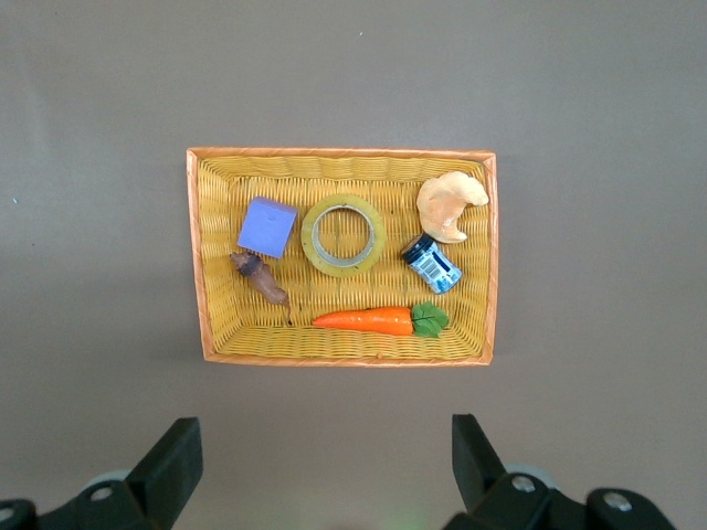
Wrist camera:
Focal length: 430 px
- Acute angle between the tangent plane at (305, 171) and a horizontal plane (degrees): 65
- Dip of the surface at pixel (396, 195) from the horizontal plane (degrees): 4
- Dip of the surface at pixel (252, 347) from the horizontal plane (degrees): 63
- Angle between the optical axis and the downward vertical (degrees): 8
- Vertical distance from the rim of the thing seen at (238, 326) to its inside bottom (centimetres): 6.7
